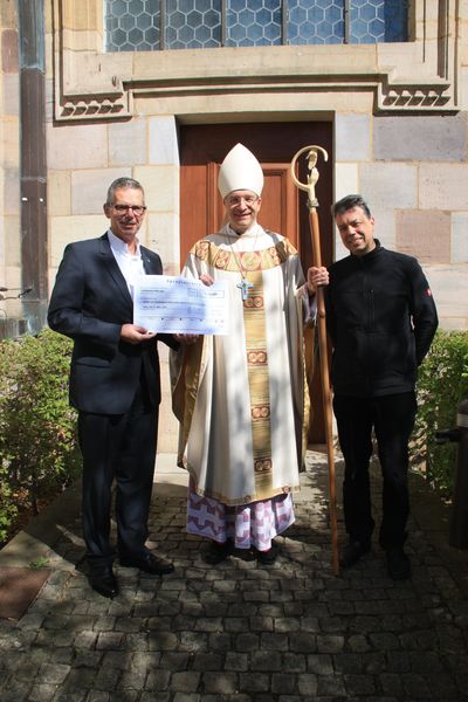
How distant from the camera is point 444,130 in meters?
5.22

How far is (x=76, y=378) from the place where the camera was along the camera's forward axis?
3020 millimetres

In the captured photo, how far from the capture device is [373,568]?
324 centimetres

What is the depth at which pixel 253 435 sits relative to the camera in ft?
11.0

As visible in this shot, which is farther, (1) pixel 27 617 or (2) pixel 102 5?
(2) pixel 102 5

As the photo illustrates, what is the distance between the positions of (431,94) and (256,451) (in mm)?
3707

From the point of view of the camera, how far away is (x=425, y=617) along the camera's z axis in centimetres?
277

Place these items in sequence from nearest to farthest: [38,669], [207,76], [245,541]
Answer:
[38,669], [245,541], [207,76]

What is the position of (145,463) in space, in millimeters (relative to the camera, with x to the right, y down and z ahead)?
(-484, 618, 3256)

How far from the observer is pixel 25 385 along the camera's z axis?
3.96 metres

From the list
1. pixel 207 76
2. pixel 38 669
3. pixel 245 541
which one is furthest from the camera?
pixel 207 76

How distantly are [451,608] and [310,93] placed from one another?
4335 millimetres

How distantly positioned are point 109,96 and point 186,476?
3469 millimetres

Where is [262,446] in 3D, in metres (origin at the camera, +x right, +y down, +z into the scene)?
(0.16, 0.54, 3.36)

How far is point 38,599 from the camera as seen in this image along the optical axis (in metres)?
2.94

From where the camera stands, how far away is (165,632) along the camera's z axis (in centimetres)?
267

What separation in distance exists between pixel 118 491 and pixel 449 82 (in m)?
4.40

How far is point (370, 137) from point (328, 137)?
0.45m

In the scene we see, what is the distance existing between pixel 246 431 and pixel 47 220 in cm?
336

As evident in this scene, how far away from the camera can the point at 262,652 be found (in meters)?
2.53

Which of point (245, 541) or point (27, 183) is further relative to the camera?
point (27, 183)

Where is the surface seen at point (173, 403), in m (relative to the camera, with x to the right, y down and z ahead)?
(-0.36, 0.31, 3.53)

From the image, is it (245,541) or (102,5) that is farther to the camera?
(102,5)
